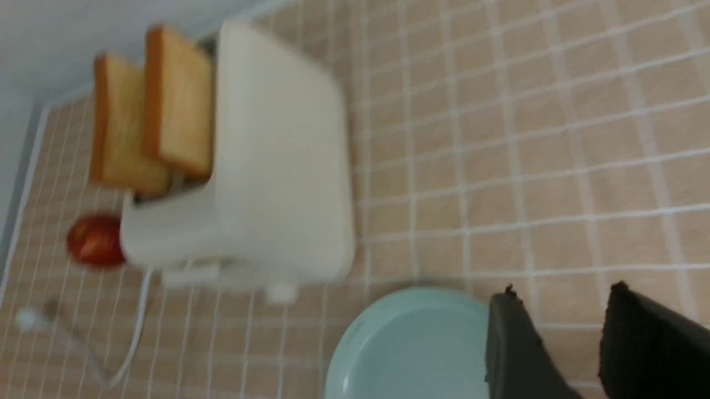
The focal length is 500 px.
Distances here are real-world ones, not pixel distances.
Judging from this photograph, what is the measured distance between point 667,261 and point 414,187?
0.684 ft

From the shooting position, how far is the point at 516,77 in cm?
44.2

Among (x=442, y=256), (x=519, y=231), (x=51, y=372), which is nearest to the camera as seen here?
(x=519, y=231)

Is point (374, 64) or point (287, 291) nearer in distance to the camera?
point (287, 291)

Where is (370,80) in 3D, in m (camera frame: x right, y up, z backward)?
(0.006, 0.137, -0.538)

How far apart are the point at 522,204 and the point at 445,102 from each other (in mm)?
132

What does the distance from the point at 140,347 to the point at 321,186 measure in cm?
35.3

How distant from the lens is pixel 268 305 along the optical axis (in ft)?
1.70

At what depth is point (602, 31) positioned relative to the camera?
1.353 ft

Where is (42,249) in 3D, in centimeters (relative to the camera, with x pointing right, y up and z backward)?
(-53.1, -6.8, -83.2)

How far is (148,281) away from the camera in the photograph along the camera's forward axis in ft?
2.09

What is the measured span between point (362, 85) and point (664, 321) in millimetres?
477

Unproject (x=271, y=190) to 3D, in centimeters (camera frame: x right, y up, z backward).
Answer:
(-7.0, 1.4, -37.4)

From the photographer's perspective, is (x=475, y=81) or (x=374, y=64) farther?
(x=374, y=64)

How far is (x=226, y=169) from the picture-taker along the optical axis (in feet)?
1.17

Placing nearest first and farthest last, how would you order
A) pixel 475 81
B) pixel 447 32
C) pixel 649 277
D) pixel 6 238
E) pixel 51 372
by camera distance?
pixel 649 277 < pixel 475 81 < pixel 447 32 < pixel 51 372 < pixel 6 238

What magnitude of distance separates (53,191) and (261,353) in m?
0.60

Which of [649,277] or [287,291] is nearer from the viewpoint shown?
[649,277]

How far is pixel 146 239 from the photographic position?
0.38 m

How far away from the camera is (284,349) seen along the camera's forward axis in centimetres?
48.9

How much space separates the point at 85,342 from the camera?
2.237 ft

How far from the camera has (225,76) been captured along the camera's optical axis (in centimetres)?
39.2

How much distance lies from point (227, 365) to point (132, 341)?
17.5 centimetres
